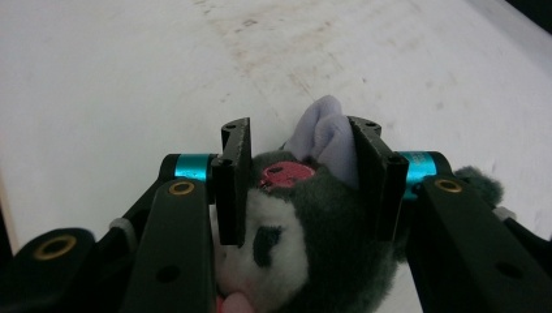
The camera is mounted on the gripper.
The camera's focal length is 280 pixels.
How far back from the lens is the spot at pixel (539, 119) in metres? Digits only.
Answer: 0.156
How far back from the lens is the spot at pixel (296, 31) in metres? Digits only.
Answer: 0.182
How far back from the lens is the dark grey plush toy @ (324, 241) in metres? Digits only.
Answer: 0.087
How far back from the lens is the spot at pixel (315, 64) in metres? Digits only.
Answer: 0.172
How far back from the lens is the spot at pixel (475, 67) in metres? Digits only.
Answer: 0.170
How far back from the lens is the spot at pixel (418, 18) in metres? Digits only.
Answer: 0.185
